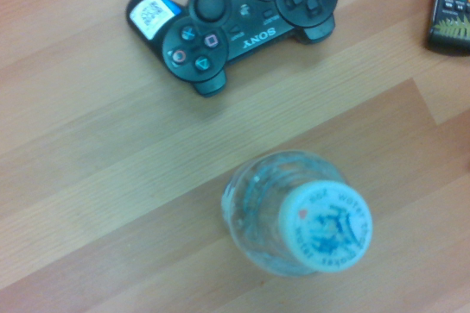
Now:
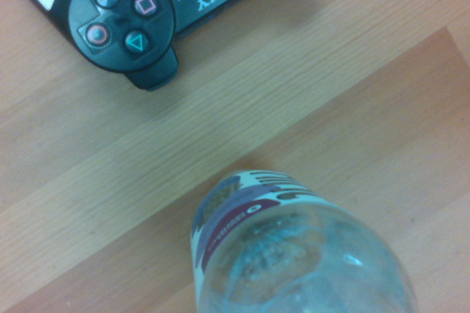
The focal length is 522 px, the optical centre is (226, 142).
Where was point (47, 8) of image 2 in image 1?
[149, 38]
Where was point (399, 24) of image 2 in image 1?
[379, 73]
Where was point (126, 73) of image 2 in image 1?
[193, 83]
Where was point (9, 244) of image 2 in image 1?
[95, 197]
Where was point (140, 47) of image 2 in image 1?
[204, 67]
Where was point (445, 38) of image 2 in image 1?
[411, 85]
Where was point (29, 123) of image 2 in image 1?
[119, 115]
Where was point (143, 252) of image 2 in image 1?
[186, 213]
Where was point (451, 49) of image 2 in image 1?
[415, 94]
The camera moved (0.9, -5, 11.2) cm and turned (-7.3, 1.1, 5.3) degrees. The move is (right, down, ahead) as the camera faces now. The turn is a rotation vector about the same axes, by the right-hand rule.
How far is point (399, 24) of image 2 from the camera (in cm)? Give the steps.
In image 1: (379, 73)
Lens distortion: small
Corrected for the turn = (379, 73) rotated by (7.3, -1.1, -5.3) degrees = (362, -9)
Disparity in x = 362 - 399 = -37 px
Pixels from centre = 362 - 226 = 136 px
Depth = (focal length × move right - pixels from centre × move ahead) / disparity = (522 × 0.9 - 136 × 11.2) / (-37) = (469.8 - 1523.2) / (-37) = -1053.4 / (-37) = 28.5 cm
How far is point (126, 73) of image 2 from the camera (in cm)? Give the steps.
In image 1: (193, 83)
Lens distortion: small
Corrected for the turn = (193, 83) rotated by (7.3, -1.1, -5.3) degrees = (173, 18)
Disparity in y = 18 - 73 = -55 px
Pixels from centre = 18 - 142 = -124 px
Depth = (focal length × move down - pixels from centre × move ahead) / disparity = (522 × (-5) - (-124) × 11.2) / (-55) = (-2610 - (-1388.8)) / (-55) = -1221.2 / (-55) = 22.2 cm
